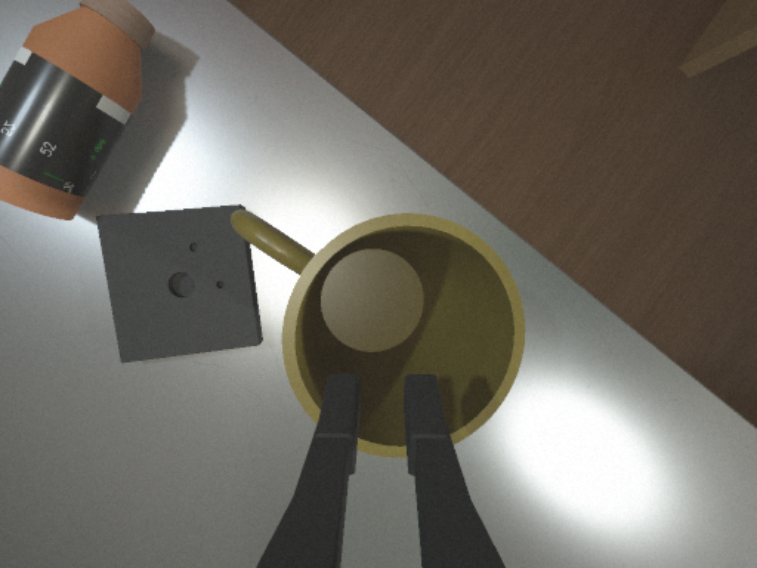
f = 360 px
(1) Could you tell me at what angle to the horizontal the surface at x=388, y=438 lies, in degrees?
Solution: 89
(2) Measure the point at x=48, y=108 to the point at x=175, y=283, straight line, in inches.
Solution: 4
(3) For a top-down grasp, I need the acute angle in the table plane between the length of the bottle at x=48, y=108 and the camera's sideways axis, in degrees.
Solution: 60
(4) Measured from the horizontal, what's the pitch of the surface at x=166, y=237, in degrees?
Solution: 0
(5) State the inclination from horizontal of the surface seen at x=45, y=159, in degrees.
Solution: 40
